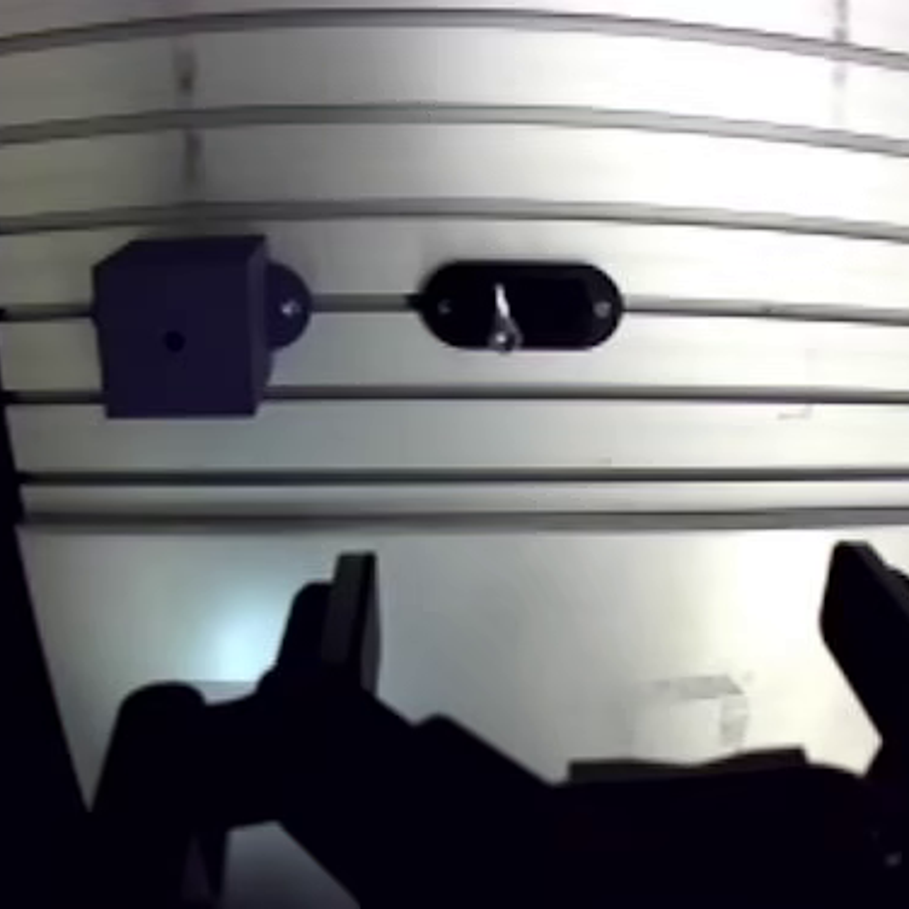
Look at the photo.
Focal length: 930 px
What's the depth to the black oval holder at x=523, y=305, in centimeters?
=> Around 47.3 centimeters.
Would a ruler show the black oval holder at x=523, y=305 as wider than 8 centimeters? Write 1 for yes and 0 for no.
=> 0
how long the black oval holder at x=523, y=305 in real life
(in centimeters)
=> Around 11.0 centimeters.
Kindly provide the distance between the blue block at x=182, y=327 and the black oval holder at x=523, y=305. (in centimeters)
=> Around 17.3 centimeters.
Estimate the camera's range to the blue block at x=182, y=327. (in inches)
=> Around 16.3 inches.
